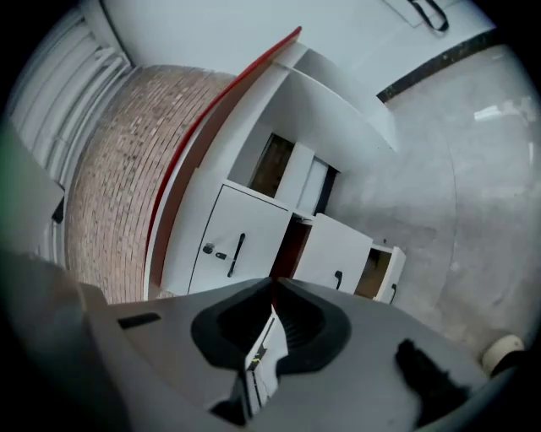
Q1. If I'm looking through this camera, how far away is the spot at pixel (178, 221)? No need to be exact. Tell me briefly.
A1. I'd say 0.26m.

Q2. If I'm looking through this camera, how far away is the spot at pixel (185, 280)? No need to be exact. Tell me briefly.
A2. I'd say 0.26m.

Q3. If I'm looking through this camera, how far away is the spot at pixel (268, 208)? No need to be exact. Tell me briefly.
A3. I'd say 0.31m.

